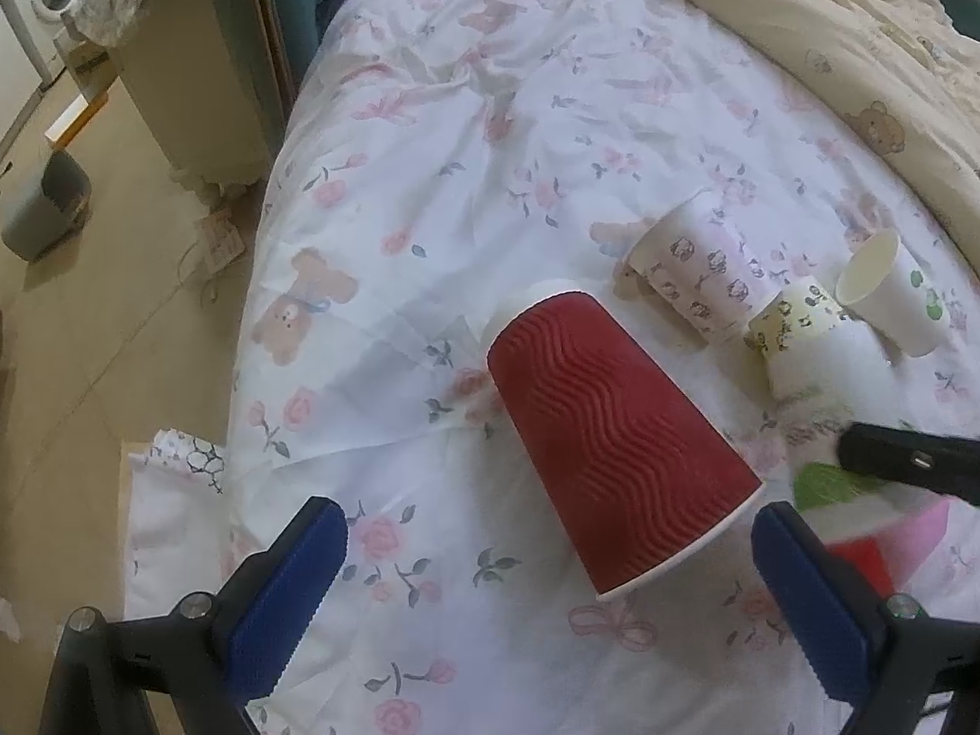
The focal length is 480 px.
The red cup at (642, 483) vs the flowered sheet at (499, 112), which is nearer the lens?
The red cup.
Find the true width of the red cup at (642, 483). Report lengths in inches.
2.6 in.
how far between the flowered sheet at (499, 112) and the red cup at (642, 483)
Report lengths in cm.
27.3 cm.
